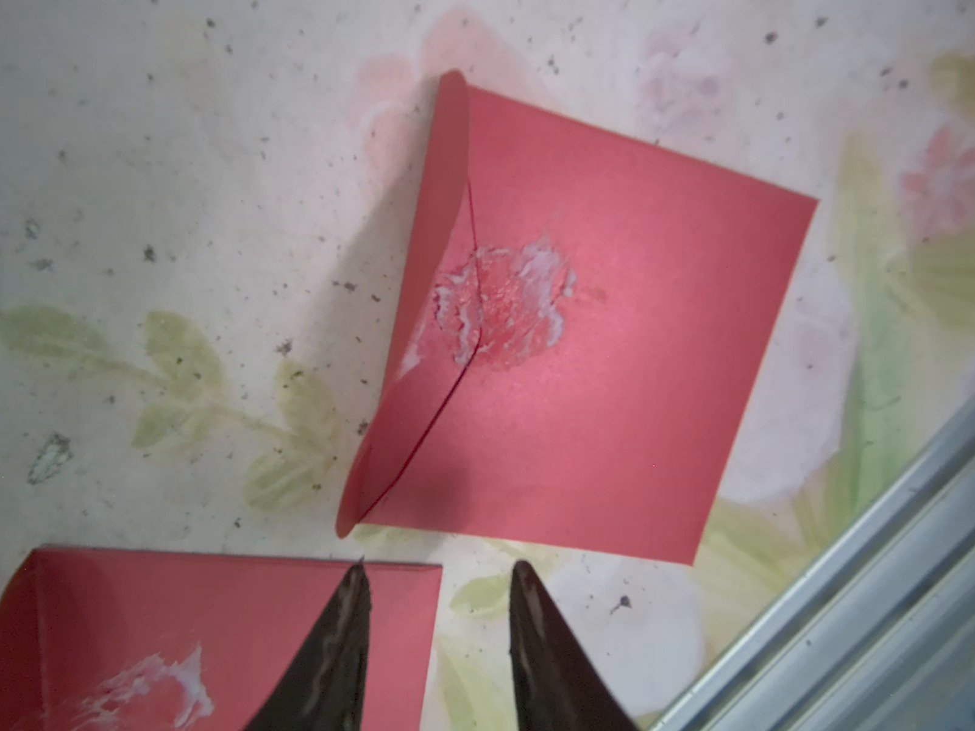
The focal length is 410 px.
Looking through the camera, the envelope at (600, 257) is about 0.11 meters away.
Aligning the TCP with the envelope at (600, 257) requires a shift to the right.
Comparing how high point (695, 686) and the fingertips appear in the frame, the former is lower.
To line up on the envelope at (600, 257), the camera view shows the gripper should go up.
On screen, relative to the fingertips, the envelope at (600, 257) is higher.
